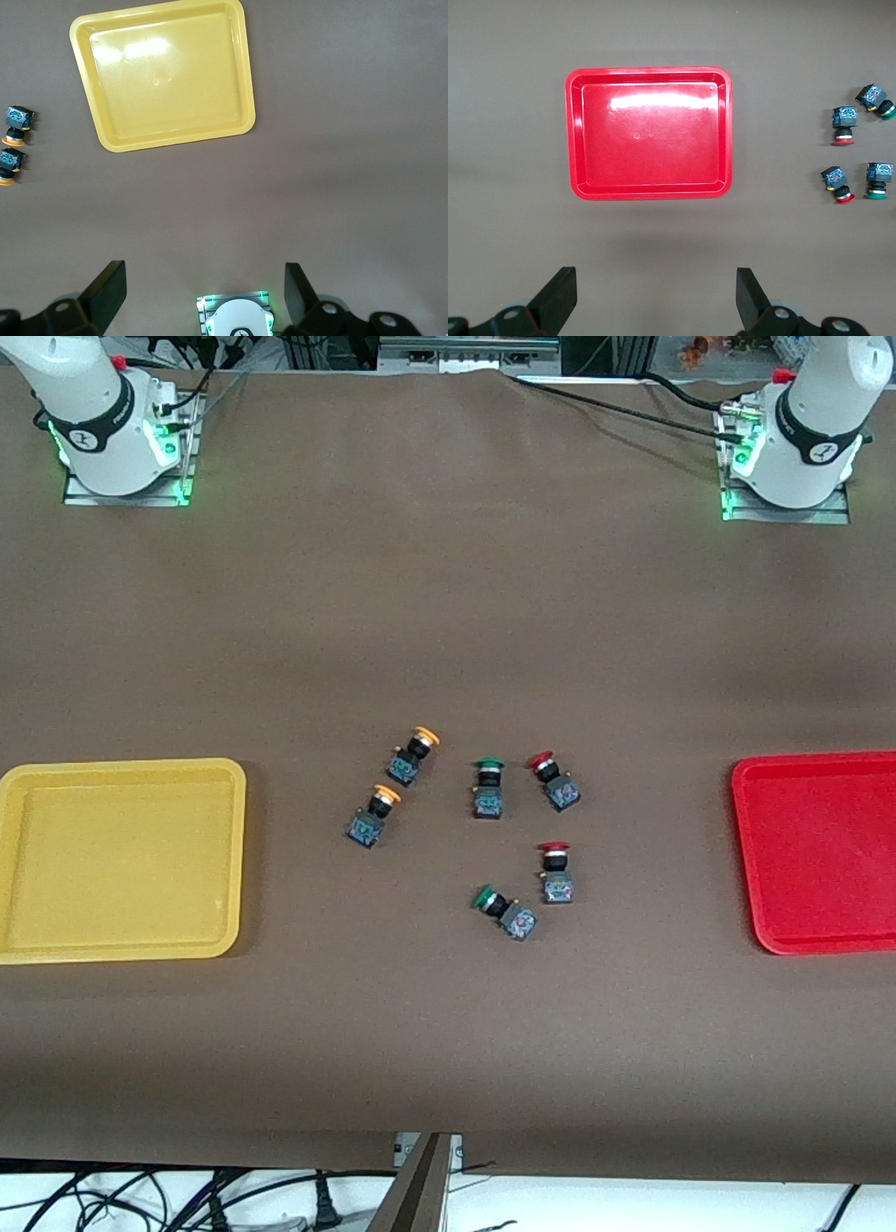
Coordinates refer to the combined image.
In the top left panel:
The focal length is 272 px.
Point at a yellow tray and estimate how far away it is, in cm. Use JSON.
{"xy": [165, 74], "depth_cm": 56.4}
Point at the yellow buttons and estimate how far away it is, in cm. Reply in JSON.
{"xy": [9, 165], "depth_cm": 58.5}
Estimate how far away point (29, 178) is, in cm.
62.5
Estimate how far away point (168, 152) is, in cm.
61.4
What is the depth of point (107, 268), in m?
0.136
